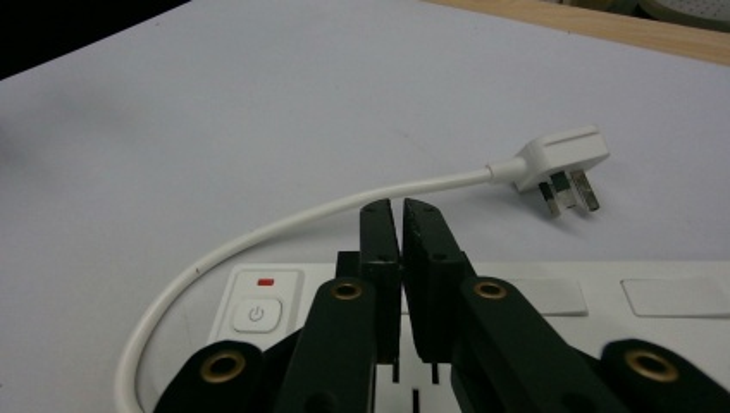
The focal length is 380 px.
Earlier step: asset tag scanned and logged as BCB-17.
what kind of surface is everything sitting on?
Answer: A plain, flat, pale grey-white surface.
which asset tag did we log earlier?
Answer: BCB-17
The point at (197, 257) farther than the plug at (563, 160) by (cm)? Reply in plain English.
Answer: 2.8 centimetres.
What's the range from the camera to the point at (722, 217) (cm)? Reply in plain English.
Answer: Its depth is about 17.1 centimetres.
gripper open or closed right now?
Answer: Nearly closed, slight gap
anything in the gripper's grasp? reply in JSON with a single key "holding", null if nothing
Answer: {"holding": null}
